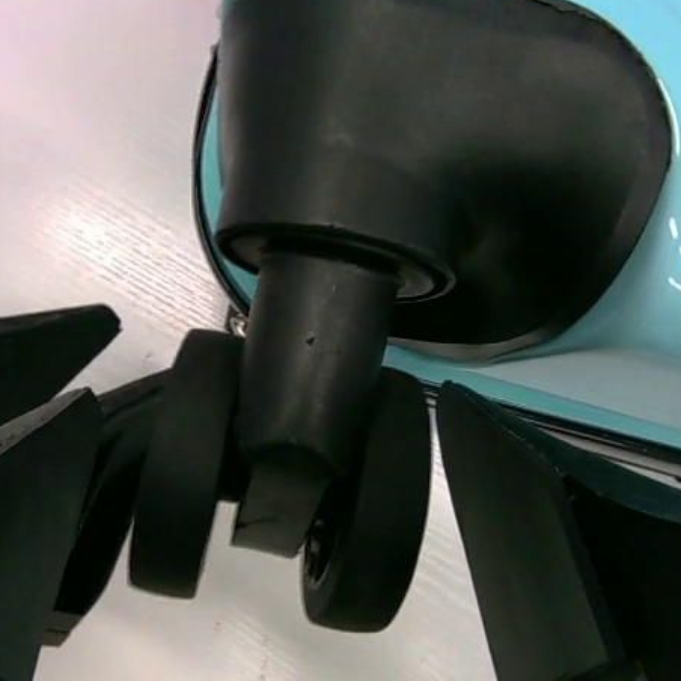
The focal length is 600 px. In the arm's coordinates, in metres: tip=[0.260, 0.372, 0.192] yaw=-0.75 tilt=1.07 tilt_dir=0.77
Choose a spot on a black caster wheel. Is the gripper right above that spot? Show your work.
Black caster wheel: pixel (180, 461)
Where the gripper would land: (254, 423)
Gap right in the picture ≈ -0.017 m
Gap up in the picture ≈ -0.014 m
Picture right, in the arm's axes = (cos(yaw), sin(yaw)) = (cos(-0.75), sin(-0.75)) = (0.732, -0.682)
Picture up, in the arm's axes = (-sin(yaw), cos(yaw)) = (0.682, 0.732)
Move = gap right * picture right + gap up * picture up = -0.017 * (0.732, -0.682) + (-0.014) * (0.682, 0.732) = (-0.022, 0.001) m
New position = tip + move = (0.260, 0.372) + (-0.022, 0.001) = (0.238, 0.373) m
Distance to move = sqrt((-0.022)^2 + 0.001^2) = 0.022 m
Lined up (within 0.02 m)? 0.022 >= 0.02, so no
